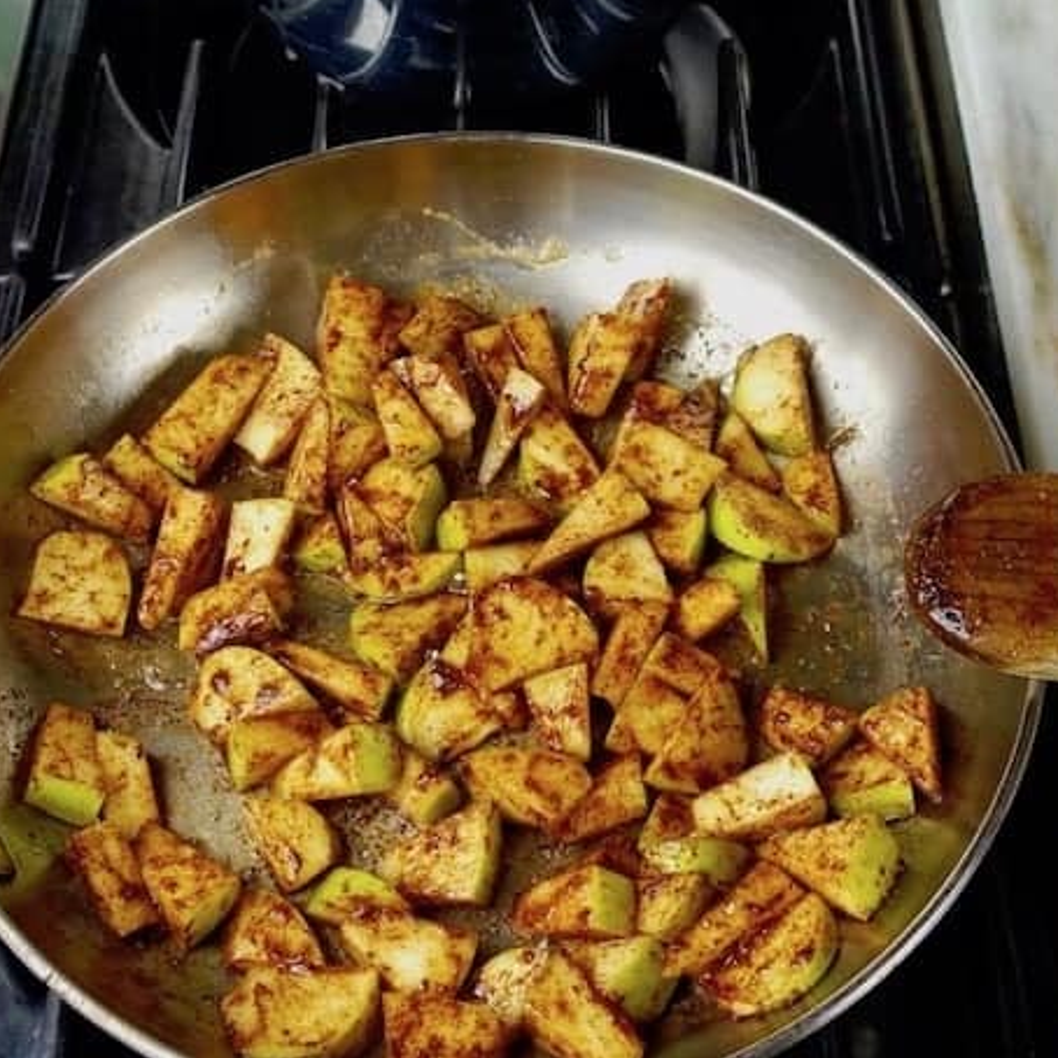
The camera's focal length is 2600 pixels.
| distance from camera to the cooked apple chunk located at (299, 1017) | 0.704 m |
